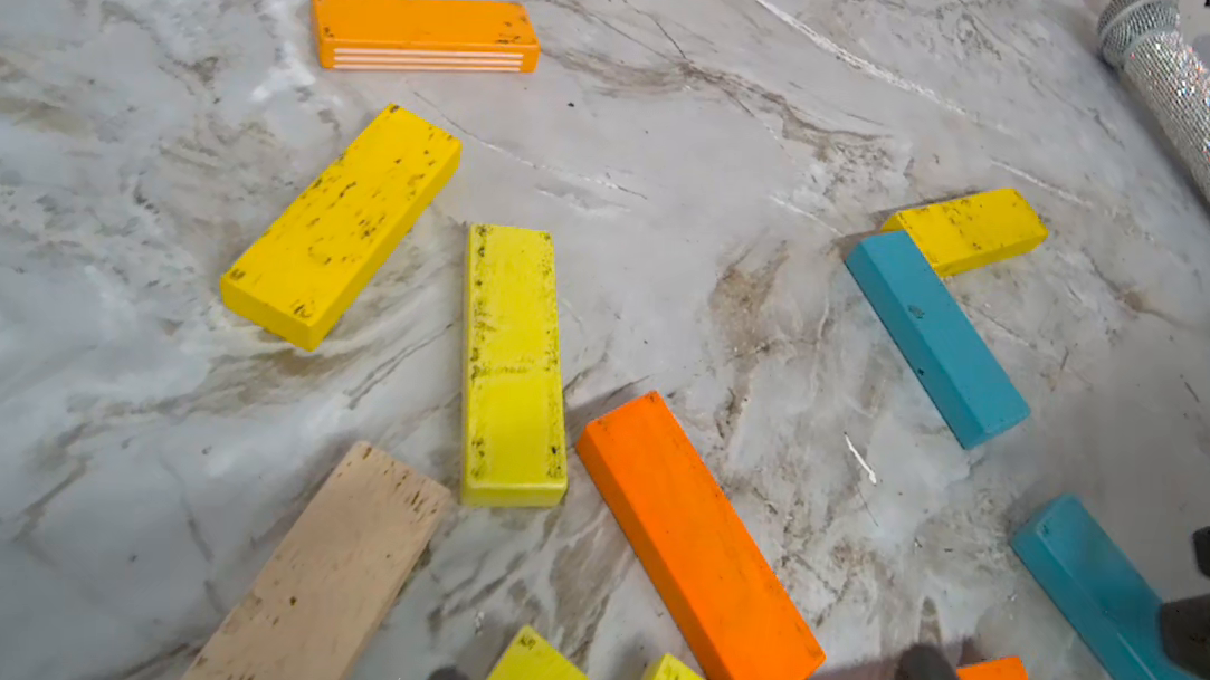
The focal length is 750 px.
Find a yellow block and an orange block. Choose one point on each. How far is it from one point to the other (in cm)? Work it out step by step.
Yellow block: pixel (316, 256), depth ≈ 22.9 cm
Orange block: pixel (718, 586), depth ≈ 21.7 cm
Offset in the image plane ≈ 15.0 cm
Depth offset = 22.9 − 21.7 = 1.2 cm
Distance = √(offset in the image plane² + depth offset²) = √(15.0² + 1.2²) = 15.0 cm
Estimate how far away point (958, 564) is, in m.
0.265
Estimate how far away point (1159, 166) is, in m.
0.485
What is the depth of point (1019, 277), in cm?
36.9
